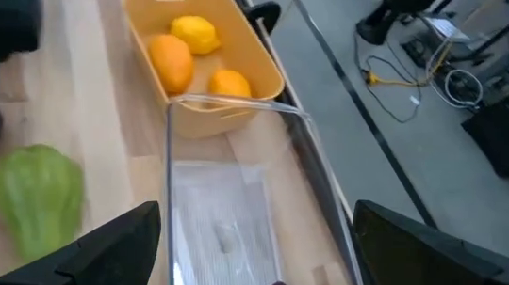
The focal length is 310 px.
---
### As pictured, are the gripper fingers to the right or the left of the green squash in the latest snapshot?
Right

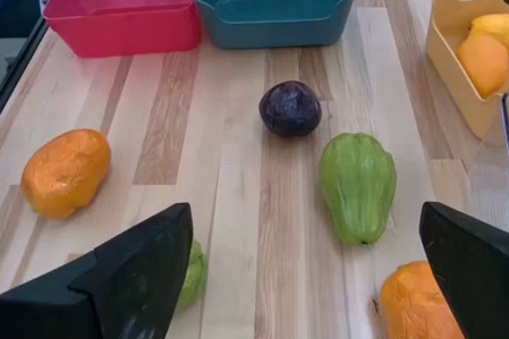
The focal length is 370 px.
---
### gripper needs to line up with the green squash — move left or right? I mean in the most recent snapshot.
Right

